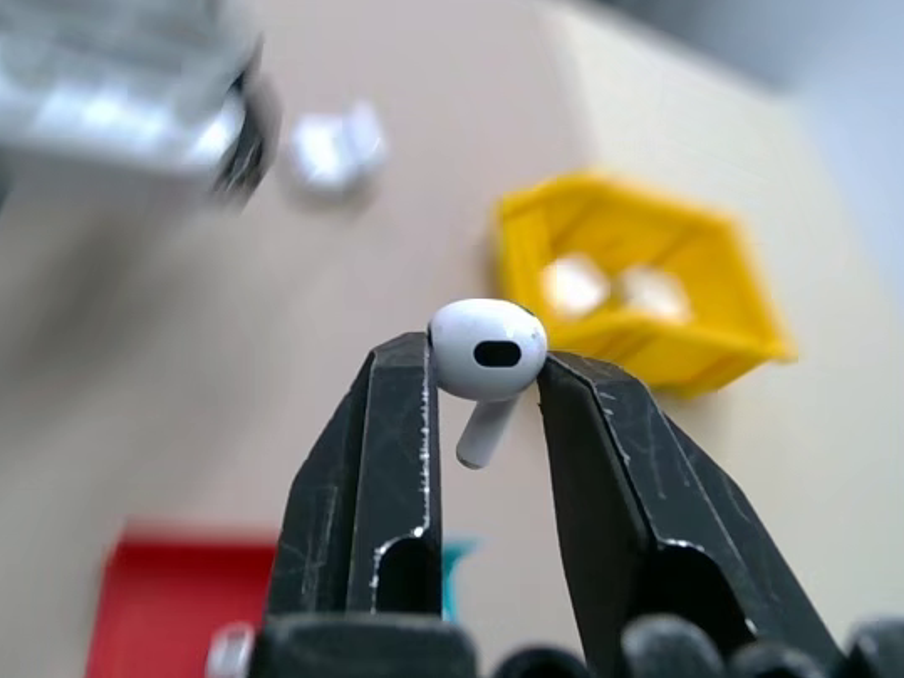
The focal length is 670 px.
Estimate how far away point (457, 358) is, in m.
0.094
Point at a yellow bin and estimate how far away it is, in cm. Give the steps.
Pixel: (626, 225)
Edges: (498, 236), (785, 334)
Span in pixels = sqrt((785 - 498)^2 + (334 - 236)^2) = 303 px
Actual span: about 19.1 cm
Distance from the camera = focal length * actual span / span in pixels = 670 * 19.1 / 303 = 42.2 cm
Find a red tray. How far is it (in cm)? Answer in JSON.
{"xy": [175, 586], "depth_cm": 24.9}
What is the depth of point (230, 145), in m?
0.148
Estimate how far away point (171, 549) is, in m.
0.234
